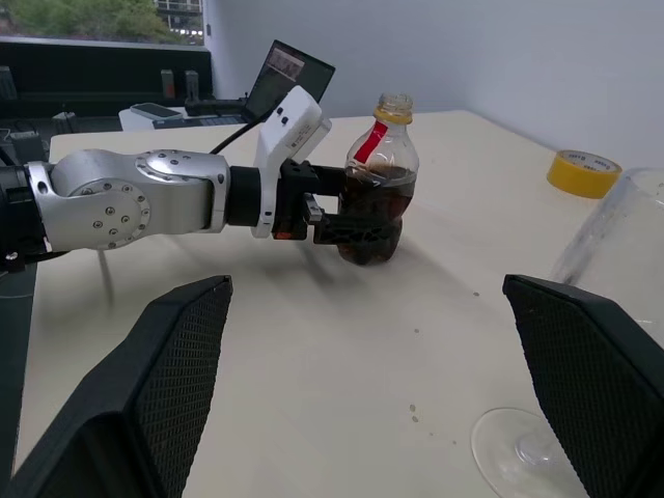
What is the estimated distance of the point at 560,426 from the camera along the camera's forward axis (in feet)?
0.261

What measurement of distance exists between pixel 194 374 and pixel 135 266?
1.001 feet

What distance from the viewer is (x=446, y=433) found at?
9.90 inches

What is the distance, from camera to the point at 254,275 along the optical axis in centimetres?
35.4

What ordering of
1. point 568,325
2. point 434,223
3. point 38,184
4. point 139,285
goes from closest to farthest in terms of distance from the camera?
point 568,325 < point 38,184 < point 139,285 < point 434,223

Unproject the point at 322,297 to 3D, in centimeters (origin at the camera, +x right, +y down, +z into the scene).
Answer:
(-0.4, 4.0, 34.1)

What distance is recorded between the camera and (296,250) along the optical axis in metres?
0.390

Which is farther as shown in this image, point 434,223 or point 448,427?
point 434,223

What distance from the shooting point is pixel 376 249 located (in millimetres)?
370

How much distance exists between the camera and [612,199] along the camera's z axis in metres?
0.154

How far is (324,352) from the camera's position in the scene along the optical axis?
0.964 feet

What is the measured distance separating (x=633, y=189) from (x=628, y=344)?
10.6 cm

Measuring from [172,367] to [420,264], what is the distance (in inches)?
13.60

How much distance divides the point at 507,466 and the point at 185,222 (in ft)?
0.857

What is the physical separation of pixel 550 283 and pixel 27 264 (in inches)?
12.02

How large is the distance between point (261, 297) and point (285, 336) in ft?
0.150

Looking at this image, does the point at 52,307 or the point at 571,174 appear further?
the point at 571,174

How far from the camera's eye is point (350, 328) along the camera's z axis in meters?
0.316

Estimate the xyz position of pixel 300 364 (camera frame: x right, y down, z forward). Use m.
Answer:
(-0.018, 0.080, 0.283)

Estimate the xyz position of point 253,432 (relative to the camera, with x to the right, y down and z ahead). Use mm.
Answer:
(-43, 107, 239)

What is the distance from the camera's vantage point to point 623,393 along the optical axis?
6.4 cm

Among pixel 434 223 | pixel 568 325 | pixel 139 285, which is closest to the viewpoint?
pixel 568 325

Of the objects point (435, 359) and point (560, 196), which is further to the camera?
point (560, 196)
